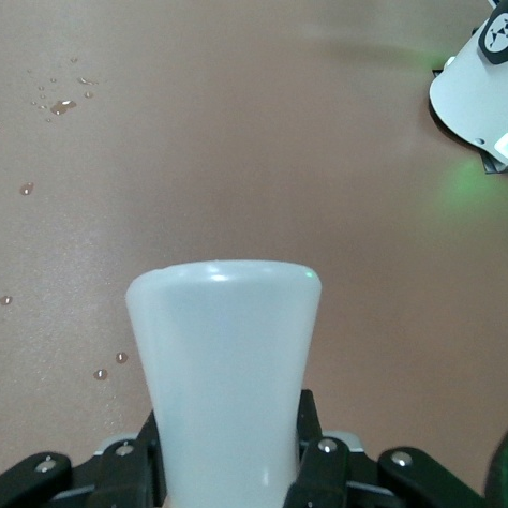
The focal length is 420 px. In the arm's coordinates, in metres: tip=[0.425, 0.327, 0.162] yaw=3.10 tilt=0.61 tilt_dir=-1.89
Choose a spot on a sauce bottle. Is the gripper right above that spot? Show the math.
Sauce bottle: at (224, 374)
Where the gripper would land: (236, 409)
Error right in the image ≈ -0.009 m
Error up in the image ≈ 0.006 m
Image right, in the arm's axes = (cos(yaw), sin(yaw)) = (cos(3.10), sin(3.10)) = (-0.999, 0.042)
Image up, in the arm's axes = (-sin(yaw), cos(yaw)) = (-0.042, -0.999)
Move = error right × image right + error up × image up = -0.009 × (-0.999, 0.042) + 0.006 × (-0.042, -0.999) = (0.009, -0.006) m
New position = tip + move = (0.425, 0.327) + (0.009, -0.006) = (0.434, 0.321) m
Length of the move = √(0.009² + (-0.006)²) = 0.011 m
Lined up (within 0.02 m)? 0.011 < 0.02, so yes
